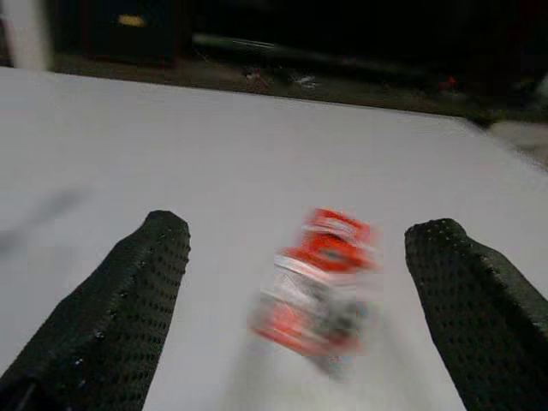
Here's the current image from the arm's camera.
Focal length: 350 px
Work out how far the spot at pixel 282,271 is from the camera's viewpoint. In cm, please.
It's about 24.3 centimeters away.
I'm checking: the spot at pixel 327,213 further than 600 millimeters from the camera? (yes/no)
No
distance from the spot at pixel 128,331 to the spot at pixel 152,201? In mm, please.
Just about 232 millimeters.
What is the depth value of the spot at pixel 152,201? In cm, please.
Depth: 28.4 centimeters.
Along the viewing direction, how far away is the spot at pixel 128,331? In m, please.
0.065 meters.
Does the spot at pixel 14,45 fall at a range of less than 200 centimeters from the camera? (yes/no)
Yes
